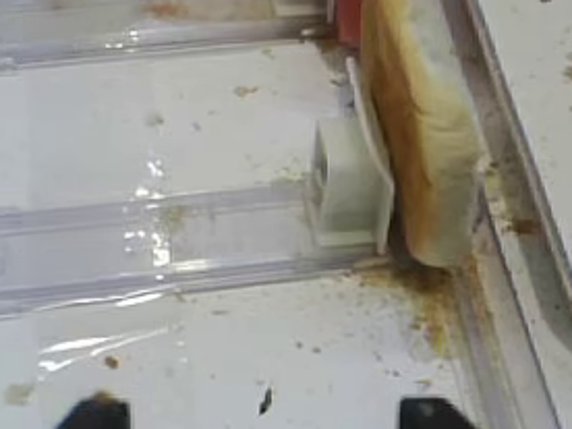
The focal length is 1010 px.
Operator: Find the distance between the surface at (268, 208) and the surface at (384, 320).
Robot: Estimated: 5.5 cm.
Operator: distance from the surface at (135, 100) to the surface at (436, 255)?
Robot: roughly 13.4 cm
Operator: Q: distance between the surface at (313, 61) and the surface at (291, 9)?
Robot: 2.1 cm or so.
